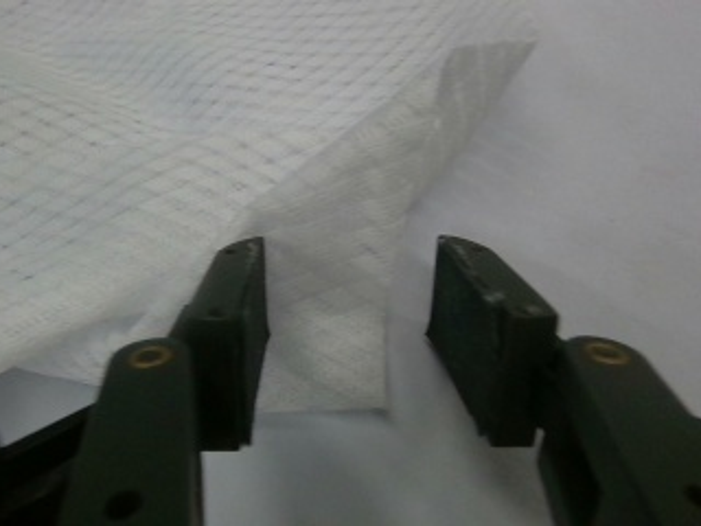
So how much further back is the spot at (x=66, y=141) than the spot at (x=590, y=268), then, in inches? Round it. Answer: ~1 inch
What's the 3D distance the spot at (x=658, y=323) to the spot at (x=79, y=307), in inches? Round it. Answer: ~7 inches
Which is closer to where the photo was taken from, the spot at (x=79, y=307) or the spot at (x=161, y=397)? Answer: the spot at (x=161, y=397)
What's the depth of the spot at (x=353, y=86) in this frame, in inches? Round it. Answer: ~6 inches
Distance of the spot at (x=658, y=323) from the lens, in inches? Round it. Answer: ~5 inches
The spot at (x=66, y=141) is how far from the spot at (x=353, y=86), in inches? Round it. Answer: ~4 inches
